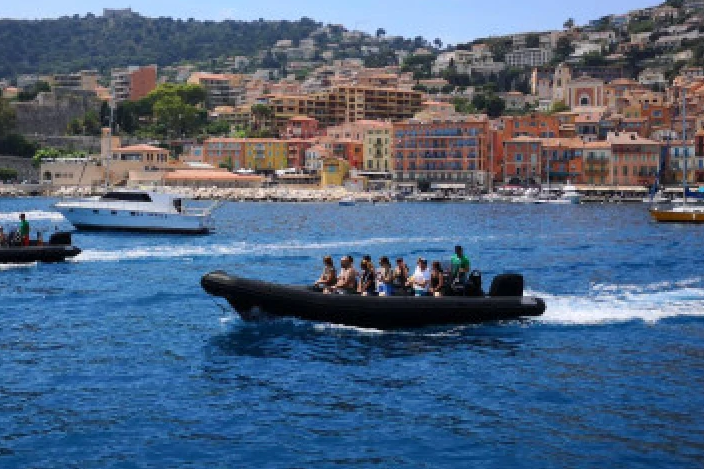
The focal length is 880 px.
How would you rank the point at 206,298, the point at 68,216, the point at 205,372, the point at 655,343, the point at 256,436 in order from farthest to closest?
1. the point at 68,216
2. the point at 206,298
3. the point at 655,343
4. the point at 205,372
5. the point at 256,436

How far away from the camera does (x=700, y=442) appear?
41.7 ft

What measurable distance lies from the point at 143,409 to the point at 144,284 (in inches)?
624

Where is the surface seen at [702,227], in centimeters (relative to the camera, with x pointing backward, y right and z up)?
(-6471, 2471, 51)

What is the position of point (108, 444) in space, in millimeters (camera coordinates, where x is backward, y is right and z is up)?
(-11738, -3281, -2832)

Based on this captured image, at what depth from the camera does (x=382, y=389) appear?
15286mm

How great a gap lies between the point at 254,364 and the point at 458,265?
634 centimetres

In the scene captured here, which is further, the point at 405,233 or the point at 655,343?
the point at 405,233

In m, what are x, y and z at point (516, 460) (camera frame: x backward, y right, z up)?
(-11.82, 2.13, -2.95)

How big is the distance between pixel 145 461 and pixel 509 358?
29.6 ft

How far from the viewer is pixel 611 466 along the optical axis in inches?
457

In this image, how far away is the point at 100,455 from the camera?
37.0 ft

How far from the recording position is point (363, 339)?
1951 centimetres

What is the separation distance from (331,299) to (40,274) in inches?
605

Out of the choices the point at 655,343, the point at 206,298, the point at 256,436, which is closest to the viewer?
the point at 256,436

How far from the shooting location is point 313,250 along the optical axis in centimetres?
4248

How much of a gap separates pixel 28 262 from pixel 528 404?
23531 mm

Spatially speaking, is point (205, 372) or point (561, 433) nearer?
point (561, 433)

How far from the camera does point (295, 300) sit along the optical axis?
19480 millimetres

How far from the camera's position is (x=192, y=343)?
62.1 ft

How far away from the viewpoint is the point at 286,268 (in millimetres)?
33722

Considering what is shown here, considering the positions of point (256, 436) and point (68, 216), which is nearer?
point (256, 436)

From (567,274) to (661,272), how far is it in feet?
12.0
